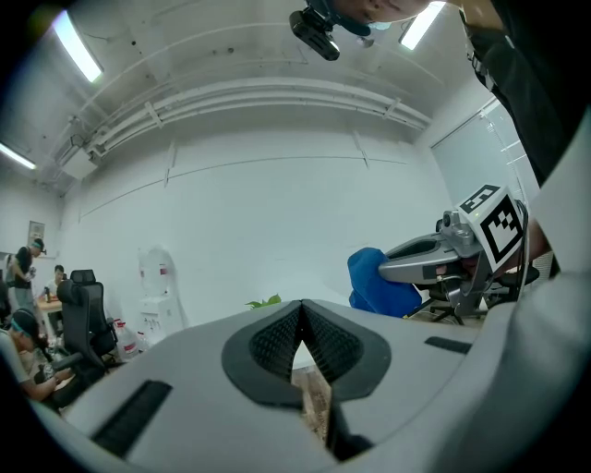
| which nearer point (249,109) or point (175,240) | point (175,240) |
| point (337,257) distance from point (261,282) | 2.6ft |
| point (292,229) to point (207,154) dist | 4.5ft |
